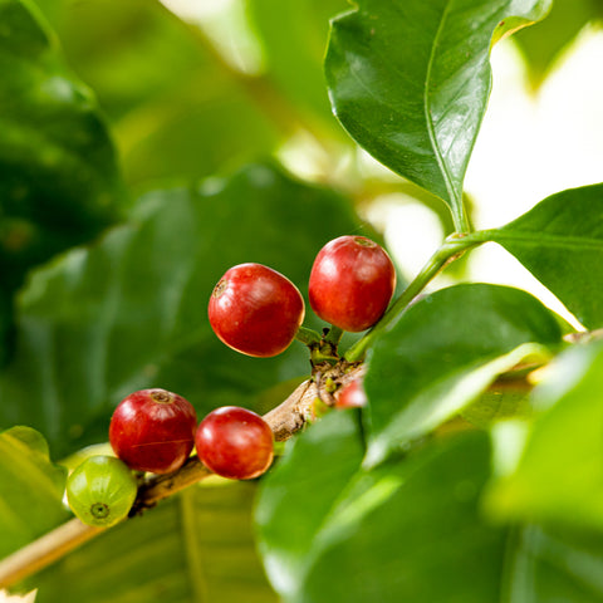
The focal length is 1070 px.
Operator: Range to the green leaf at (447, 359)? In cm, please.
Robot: 14.0 cm.
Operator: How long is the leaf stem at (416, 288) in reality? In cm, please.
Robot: 2.7 cm.
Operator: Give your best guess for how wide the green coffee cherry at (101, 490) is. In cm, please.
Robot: 1.1 cm.
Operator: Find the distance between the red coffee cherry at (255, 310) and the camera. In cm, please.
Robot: 15.7 cm.
